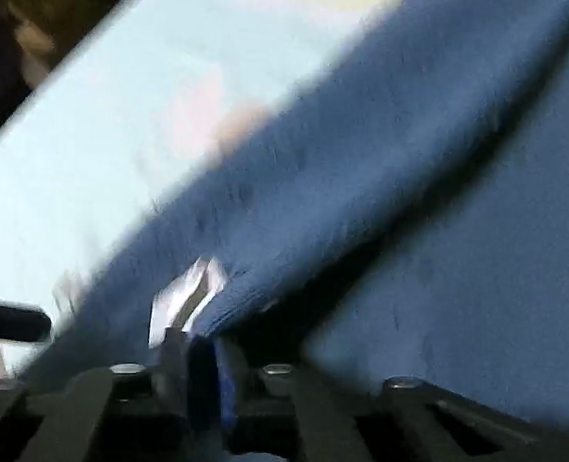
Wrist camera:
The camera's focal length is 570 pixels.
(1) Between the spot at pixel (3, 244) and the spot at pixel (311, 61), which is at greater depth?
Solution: The spot at pixel (3, 244) is the farther one.
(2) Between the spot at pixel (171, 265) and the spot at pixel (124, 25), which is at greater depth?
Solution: The spot at pixel (124, 25) is the farther one.
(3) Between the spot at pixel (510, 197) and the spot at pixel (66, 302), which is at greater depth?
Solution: The spot at pixel (66, 302) is the farther one.
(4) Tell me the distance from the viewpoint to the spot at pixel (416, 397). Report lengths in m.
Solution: Depth: 0.086m.
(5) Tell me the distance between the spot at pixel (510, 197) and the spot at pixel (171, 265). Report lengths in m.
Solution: It comes to 0.104m.
